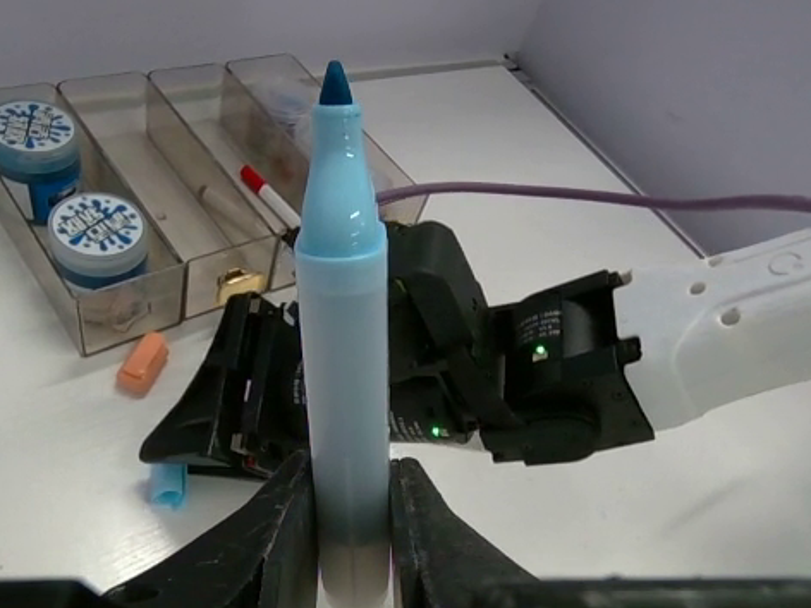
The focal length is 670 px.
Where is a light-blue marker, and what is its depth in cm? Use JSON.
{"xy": [341, 248], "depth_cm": 9.4}
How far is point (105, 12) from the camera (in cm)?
60.0
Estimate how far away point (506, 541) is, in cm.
49.0
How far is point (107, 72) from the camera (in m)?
0.645
